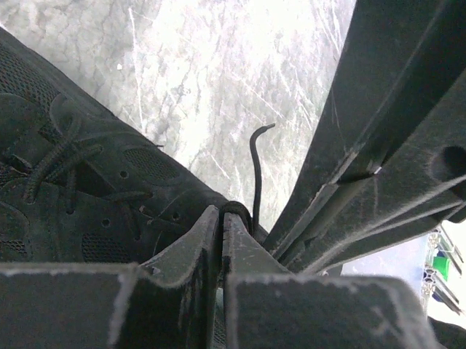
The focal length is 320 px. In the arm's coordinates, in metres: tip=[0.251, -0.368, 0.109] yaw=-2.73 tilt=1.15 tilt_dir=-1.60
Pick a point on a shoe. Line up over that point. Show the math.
Shoe: at (57, 189)
Going straight down, the gripper lands at: (223, 213)
Error right in the image ≈ -0.063 m
Error up in the image ≈ 0.010 m
Image right, in the arm's axes = (cos(yaw), sin(yaw)) = (cos(-2.73), sin(-2.73)) = (-0.916, -0.400)
Image up, in the arm's axes = (-sin(yaw), cos(yaw)) = (0.400, -0.916)
Move = error right * image right + error up * image up = -0.063 * (-0.916, -0.400) + 0.010 * (0.400, -0.916) = (0.062, 0.016) m
Target = tip + move = (0.251, -0.368) + (0.062, 0.016) = (0.313, -0.352) m
Distance to move = sqrt(0.062^2 + 0.016^2) = 0.064 m
Already lined up (within 0.02 m)? 0.064 >= 0.02, so no
